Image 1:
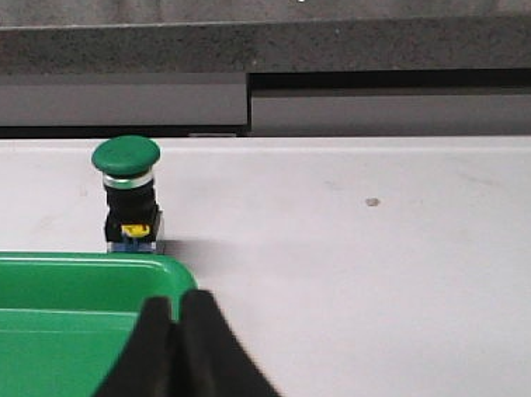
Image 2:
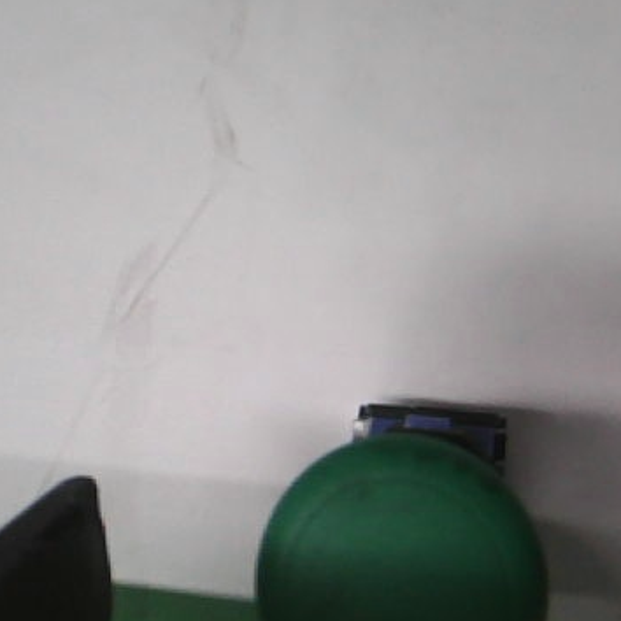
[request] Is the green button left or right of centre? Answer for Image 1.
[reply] left
